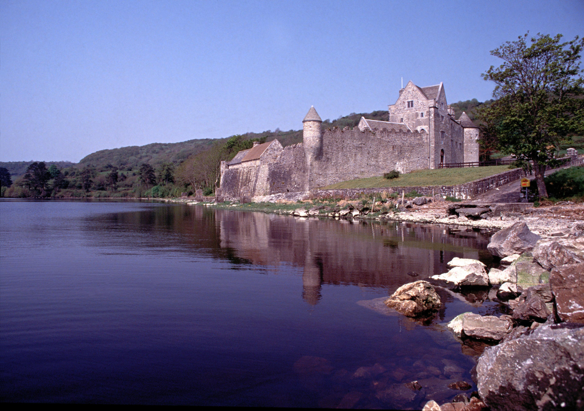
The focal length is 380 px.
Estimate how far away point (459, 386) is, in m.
4.320
